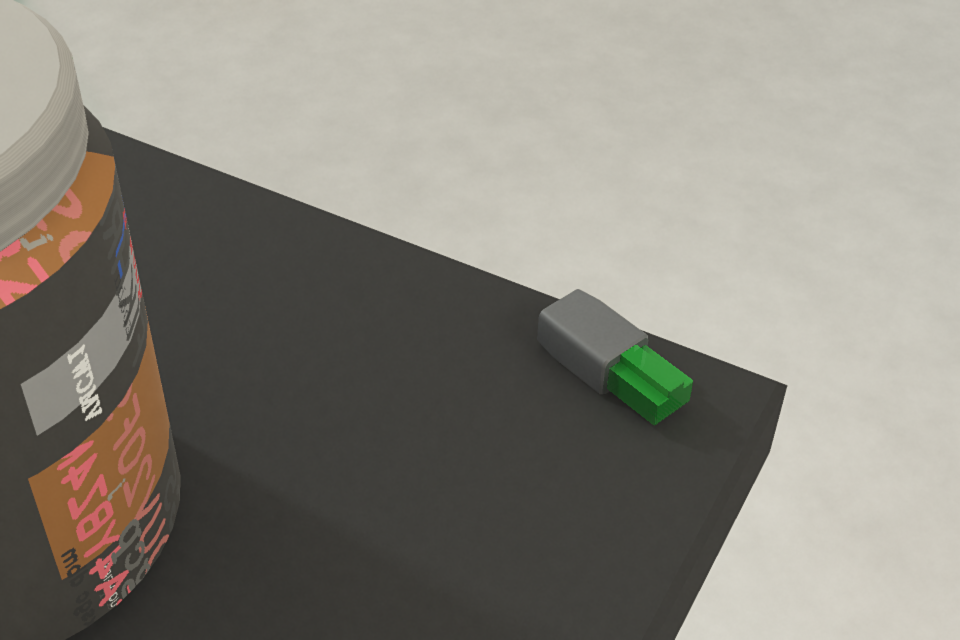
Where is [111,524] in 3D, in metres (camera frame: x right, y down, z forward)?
(-0.067, 0.037, 0.240)

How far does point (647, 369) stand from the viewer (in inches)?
11.55

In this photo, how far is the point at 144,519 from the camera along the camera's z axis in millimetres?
251

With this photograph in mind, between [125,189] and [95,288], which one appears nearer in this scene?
[95,288]

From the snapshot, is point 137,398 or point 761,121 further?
point 761,121

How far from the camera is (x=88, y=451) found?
0.23 metres

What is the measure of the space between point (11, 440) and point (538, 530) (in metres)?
0.11

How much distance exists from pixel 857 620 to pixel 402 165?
0.80 m

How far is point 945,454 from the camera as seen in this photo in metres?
1.35

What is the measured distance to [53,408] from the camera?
21.3 cm

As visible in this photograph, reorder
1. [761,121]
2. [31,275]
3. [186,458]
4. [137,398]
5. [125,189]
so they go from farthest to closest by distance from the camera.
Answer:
1. [761,121]
2. [125,189]
3. [186,458]
4. [137,398]
5. [31,275]

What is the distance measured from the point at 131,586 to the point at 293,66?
164.3 centimetres

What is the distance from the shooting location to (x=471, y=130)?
173.7 cm

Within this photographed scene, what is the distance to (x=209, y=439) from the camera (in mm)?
291

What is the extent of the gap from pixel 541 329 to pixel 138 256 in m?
0.10

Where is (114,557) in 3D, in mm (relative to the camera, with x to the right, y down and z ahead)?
(-67, 44, 245)

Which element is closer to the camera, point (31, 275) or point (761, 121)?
point (31, 275)

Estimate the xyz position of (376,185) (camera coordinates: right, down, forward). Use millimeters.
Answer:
(-128, -167, 1650)

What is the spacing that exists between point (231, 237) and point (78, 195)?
131 mm

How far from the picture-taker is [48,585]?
0.23m

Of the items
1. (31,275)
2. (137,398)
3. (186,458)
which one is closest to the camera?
(31,275)

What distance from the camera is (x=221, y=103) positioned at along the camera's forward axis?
5.804 feet

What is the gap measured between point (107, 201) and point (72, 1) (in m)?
1.87
